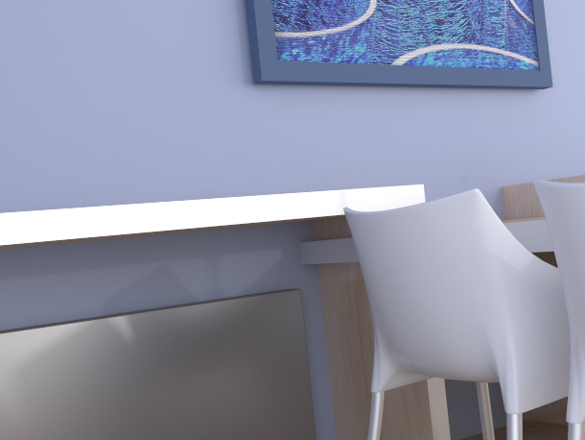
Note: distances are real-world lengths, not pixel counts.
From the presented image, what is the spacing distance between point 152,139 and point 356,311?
0.75 m

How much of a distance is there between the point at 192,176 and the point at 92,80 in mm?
370

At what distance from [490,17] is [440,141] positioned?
0.49 m

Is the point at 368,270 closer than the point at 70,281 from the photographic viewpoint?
Yes

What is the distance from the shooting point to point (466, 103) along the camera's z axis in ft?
9.76

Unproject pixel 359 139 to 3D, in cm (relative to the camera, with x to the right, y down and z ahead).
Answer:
(21, -26, 271)

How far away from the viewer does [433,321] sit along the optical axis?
5.55ft

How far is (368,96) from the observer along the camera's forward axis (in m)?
2.75

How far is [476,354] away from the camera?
1.65m

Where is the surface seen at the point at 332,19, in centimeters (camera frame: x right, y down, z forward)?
(12, -62, 261)

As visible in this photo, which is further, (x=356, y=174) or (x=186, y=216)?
(x=356, y=174)

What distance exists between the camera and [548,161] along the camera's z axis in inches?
125

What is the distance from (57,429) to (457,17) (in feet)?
6.01

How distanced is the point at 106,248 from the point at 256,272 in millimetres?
449

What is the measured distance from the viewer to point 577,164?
3.27 m

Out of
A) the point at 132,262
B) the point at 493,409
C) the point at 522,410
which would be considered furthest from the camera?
the point at 493,409

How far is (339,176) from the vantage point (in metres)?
2.66

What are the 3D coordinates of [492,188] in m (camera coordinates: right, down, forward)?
(0.72, -0.11, 3.01)

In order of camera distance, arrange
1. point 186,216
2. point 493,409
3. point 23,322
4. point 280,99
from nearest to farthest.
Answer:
point 186,216 < point 23,322 < point 280,99 < point 493,409

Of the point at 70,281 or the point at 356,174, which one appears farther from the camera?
the point at 356,174

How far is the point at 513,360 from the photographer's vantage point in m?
1.59

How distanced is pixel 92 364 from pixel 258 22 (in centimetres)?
106

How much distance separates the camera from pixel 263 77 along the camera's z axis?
8.07 ft
